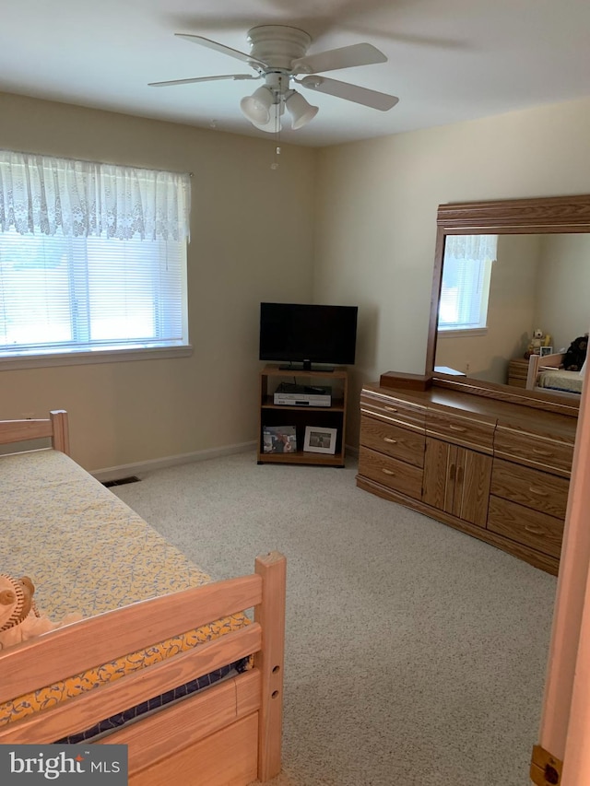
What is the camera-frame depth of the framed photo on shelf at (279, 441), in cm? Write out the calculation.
Edge pixels: (262, 439), (296, 439)
True span across the line of sight ~ 27.2 cm
Span in the image = 296 - 262 = 34 px
Focal length ~ 580 px
Depth = focal length * true span / span in the image = 580 * 27.2 / 34 = 464.0 cm
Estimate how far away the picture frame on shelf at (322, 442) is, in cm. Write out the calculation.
Edge pixels: (304, 439), (336, 442)
True span across the line of sight ~ 25.9 cm
Span in the image = sqrt((336 - 304)**2 + (442 - 439)**2) = 32 px
Depth = focal length * true span / span in the image = 580 * 25.9 / 32 = 469.4 cm
